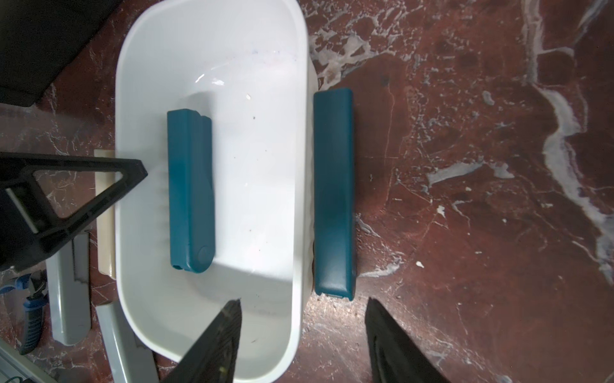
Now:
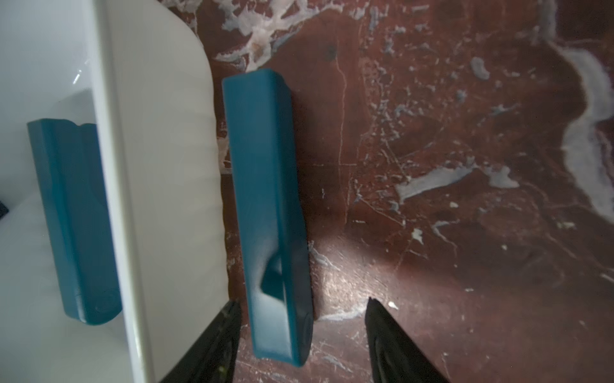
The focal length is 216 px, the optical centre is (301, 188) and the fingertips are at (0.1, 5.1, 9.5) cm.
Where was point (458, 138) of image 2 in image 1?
[472, 143]
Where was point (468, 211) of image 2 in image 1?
[478, 194]
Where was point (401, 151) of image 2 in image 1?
[431, 149]
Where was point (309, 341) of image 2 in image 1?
[354, 290]
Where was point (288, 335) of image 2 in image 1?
[345, 279]
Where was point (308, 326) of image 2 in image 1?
[353, 278]
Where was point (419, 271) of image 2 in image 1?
[441, 237]
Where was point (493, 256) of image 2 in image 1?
[496, 226]
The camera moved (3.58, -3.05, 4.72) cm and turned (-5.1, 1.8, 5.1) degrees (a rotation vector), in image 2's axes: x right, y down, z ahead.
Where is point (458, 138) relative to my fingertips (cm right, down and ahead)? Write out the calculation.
In image 1: (472, 143)
Lens distortion: small
Corrected for the turn = (472, 143) rotated by (5.1, -1.8, -5.1) degrees = (460, 109)
Shift in y = 109 − 138 = -29 px
Pixels from centre = 109 − 188 = -79 px
Depth = (focal length × move down − pixels from centre × move ahead) ÷ shift = (216 × (-3.05) − (-79) × 4.72) ÷ (-29) = (-658.8 − (-372.88)) ÷ (-29) = -285.92 ÷ (-29) = 9.9 cm
Right of the camera ≈ 7.2 cm
Down from the camera ≈ -2.1 cm
From the fingertips = (right, down, depth) − fingertips = (7.2, -2.1, 9.9) − (0.1, 5.1, 9.5) = (7.1, -7.2, 0.4) cm
Between the fingers? no
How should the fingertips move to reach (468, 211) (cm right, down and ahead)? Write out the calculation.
In image 1: (478, 194)
Lens distortion: small
Corrected for the turn = (478, 194) rotated by (5.1, -1.8, -5.1) degrees = (467, 160)
Shift in y = 160 − 211 = -51 px
Pixels from centre = 160 − 188 = -28 px
Depth = (focal length × move down − pixels from centre × move ahead) ÷ shift = (216 × (-3.05) − (-28) × 4.72) ÷ (-51) = (-658.8 − (-132.16)) ÷ (-51) = -526.64 ÷ (-51) = 10.3 cm
Right of the camera = (x − centre x) × depth ÷ focal length = (468 − 301) × 10.3 ÷ 216 = 8.0 cm
Down from the camera = (y − centre y) × depth ÷ focal length = (211 − 188) × 10.3 ÷ 216 = 1.1 cm
From the fingertips = (right, down, depth) − fingertips = (8.0, 1.1, 10.3) − (0.1, 5.1, 9.5) = (7.9, -4.0, 0.8) cm
Between the fingers? no
